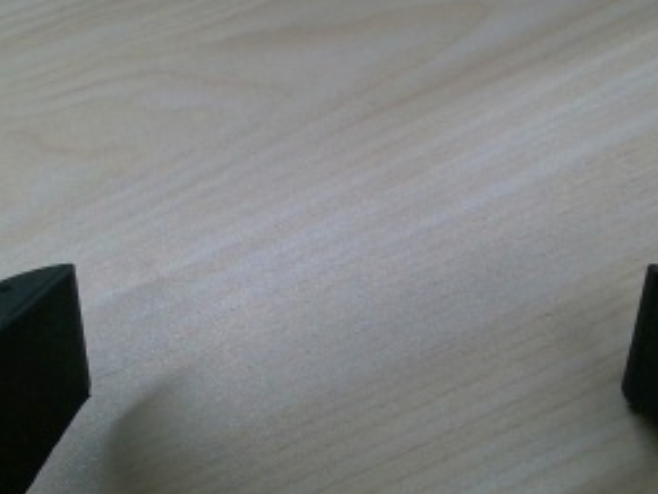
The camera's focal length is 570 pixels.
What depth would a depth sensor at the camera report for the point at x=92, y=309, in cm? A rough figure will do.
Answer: 15 cm
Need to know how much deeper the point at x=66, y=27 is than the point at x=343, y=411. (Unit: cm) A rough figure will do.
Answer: 5 cm
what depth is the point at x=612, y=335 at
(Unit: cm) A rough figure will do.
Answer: 14 cm
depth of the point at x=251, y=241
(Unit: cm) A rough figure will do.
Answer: 15 cm
